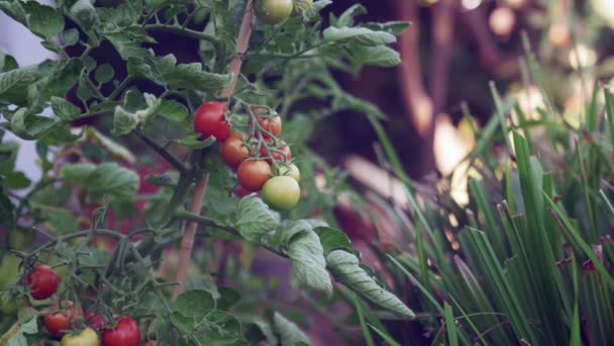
[request] What's the z-distance of the ripe red tomato @ (211, 120) from the camera?
[reply] 65.0 centimeters
[request] distance from camera to the cluster of cherry tomatoes @ (253, 153)?
[reply] 65.8 centimeters
[request] For this image, is the green leaf @ (363, 282) less than 42 centimeters away from the camera? True or false?
[reply] false
[request] distance camera the yellow-green tomato @ (281, 192)
[reply] 63.8 centimeters
